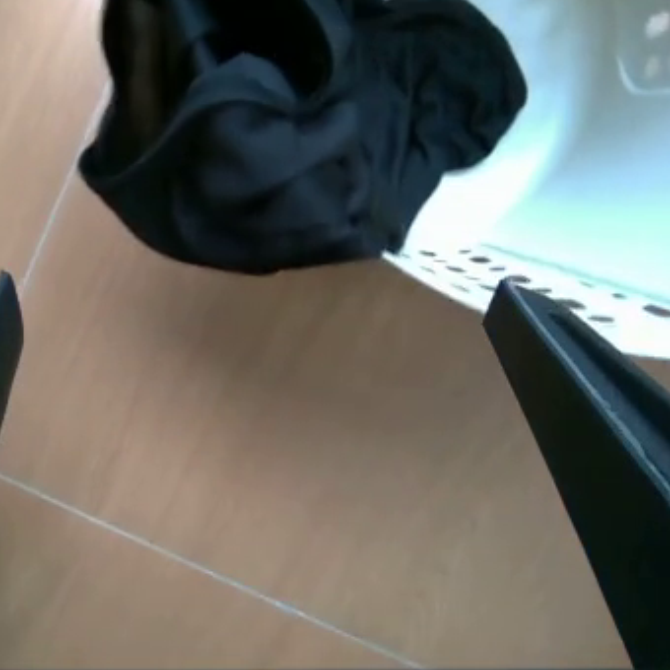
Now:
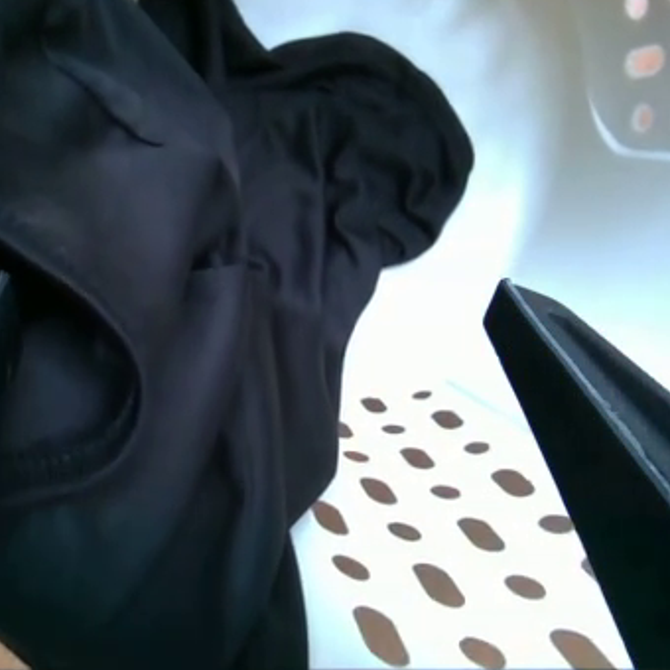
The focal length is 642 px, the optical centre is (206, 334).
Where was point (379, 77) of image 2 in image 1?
[462, 28]
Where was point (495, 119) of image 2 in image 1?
[547, 69]
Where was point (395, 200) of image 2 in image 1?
[462, 121]
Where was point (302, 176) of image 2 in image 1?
[396, 92]
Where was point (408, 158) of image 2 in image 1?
[477, 91]
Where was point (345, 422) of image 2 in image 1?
[407, 256]
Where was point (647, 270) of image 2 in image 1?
[638, 168]
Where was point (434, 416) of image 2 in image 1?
[471, 262]
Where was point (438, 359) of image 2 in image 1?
[479, 238]
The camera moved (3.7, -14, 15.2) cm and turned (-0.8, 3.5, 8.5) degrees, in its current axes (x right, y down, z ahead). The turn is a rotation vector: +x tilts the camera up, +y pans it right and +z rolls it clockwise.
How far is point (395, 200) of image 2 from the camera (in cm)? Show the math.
Same point in image 1: (462, 121)
Lens distortion: small
With the camera's turn undone = (462, 121) rotated by (0.8, -3.5, -8.5) degrees = (385, 83)
Parallax in y = 83 − 200 = -117 px
Pixels from centre = 83 − 334 = -251 px
Depth = (focal length × move down − pixels from centre × move ahead) / parallax = (642 × (-14) − (-251) × 15.2) / (-117) = (-8988 − (-3815.2)) / (-117) = -5172.8 / (-117) = 44.2 cm
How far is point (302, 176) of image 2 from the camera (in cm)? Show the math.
Same point in image 1: (396, 92)
Lens distortion: small
With the camera's turn undone = (396, 92) rotated by (0.8, -3.5, -8.5) degrees = (317, 63)
Parallax in y = 63 − 176 = -113 px
Pixels from centre = 63 − 334 = -271 px
Depth = (focal length × move down − pixels from centre × move ahead) / parallax = (642 × (-14) − (-271) × 15.2) / (-113) = (-8988 − (-4119.2)) / (-113) = -4868.8 / (-113) = 43.1 cm
